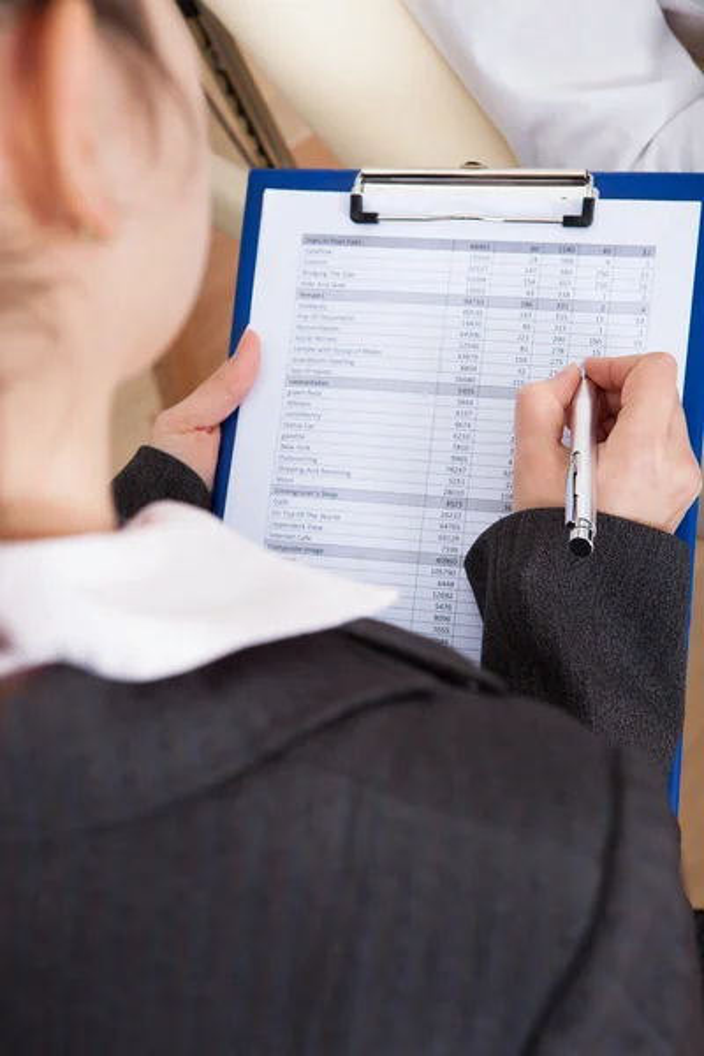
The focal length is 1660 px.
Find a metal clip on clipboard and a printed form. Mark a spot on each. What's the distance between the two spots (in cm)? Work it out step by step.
Metal clip on clipboard: at (470, 183), depth: about 80.4 cm
Printed form: at (426, 377), depth: about 80.2 cm
Difference across the image: about 9.6 cm
Depth difference = 80.4 - 80.2 = 0.2 cm
Straight-line distance = sqrt(difference across the image^2 + depth difference^2) = sqrt(9.6^2 + 0.2^2) = 9.6 cm
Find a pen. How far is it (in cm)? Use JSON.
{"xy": [583, 470], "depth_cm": 71.1}
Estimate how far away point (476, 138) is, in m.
0.95
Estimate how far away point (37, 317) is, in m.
0.54
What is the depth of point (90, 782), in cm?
51.7
